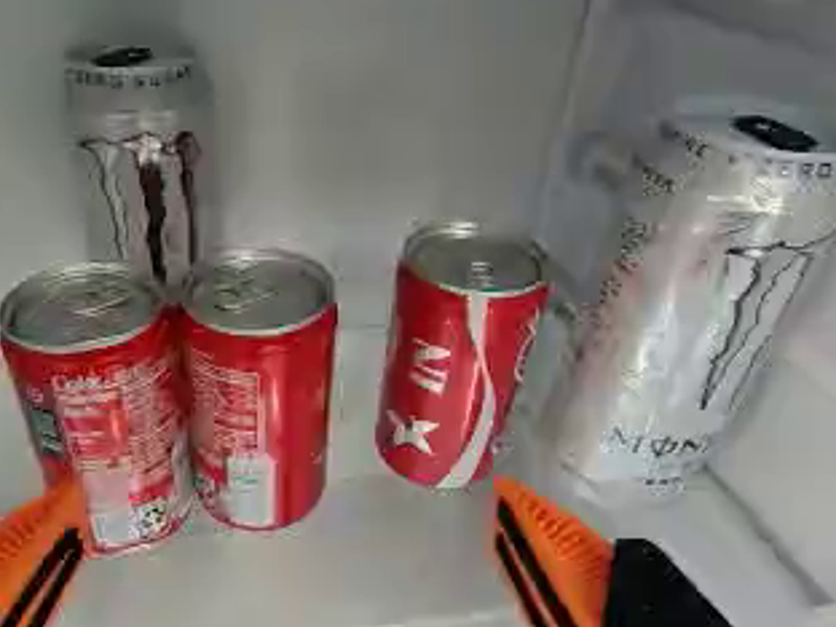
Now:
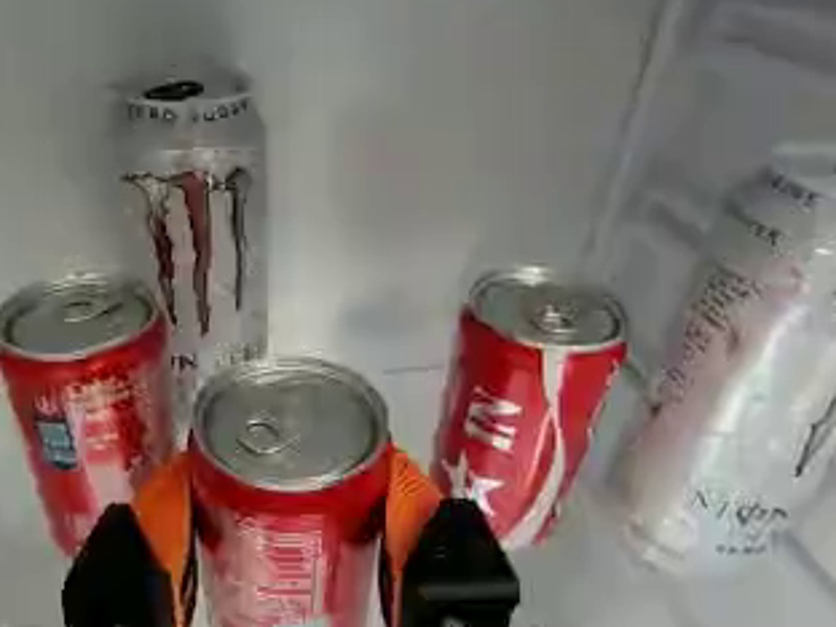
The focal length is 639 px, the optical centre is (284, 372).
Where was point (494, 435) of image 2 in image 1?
[429, 379]
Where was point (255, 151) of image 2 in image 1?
[202, 115]
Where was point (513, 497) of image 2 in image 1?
[450, 438]
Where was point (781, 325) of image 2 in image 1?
[678, 268]
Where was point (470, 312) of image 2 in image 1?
[404, 266]
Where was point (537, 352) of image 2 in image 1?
[461, 299]
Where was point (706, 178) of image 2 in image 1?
[637, 136]
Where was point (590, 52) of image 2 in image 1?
[529, 16]
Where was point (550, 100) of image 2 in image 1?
[492, 64]
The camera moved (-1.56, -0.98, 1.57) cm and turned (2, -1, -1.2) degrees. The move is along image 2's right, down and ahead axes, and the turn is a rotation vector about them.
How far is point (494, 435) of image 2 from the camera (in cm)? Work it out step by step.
Match in image 1: (429, 379)
Lens distortion: small
Corrected for the turn = (429, 379) rotated by (-2, 1, 1.2) degrees = (441, 405)
Disparity in x = 441 − 494 = -53 px
Pixels from centre = 441 − 284 = 157 px
Depth = (focal length × move right − pixels from centre × move ahead) / disparity = (639 × (-1.56) − 157 × 1.57) / (-53) = (-996.84 − 246.49) / (-53) = -1243.33 / (-53) = 23.5 cm
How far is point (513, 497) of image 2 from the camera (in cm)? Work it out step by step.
Match in image 1: (450, 438)
Lens distortion: small
Corrected for the turn = (450, 438) rotated by (-2, 1, 1.2) degrees = (461, 465)
Disparity in x = 461 − 513 = -52 px
Pixels from centre = 461 − 284 = 177 px
Depth = (focal length × move right − pixels from centre × move ahead) / disparity = (639 × (-1.56) − 177 × 1.57) / (-52) = (-996.84 − 277.89) / (-52) = -1274.73 / (-52) = 24.5 cm
